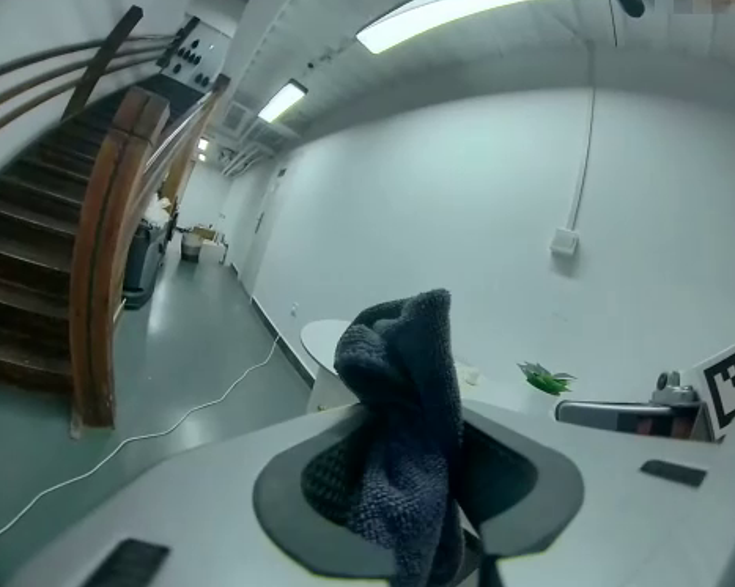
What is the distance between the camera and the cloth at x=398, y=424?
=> around 0.08 m
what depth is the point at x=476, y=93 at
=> around 1.08 m
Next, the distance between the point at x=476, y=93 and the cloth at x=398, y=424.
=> around 1.73 m
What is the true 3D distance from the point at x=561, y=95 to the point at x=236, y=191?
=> around 5.59 m
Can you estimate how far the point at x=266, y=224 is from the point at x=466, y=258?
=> around 2.91 m
